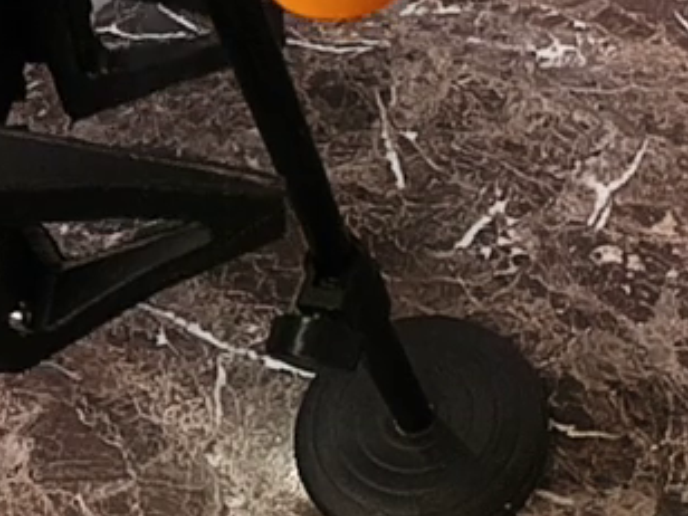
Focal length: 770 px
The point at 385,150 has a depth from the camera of 17.9 inches.
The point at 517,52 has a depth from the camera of 18.8 inches.
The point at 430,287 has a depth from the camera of 15.4 inches.
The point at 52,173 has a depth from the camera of 5.4 inches.
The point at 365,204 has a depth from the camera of 17.0 inches.
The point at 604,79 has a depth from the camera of 17.6 inches.
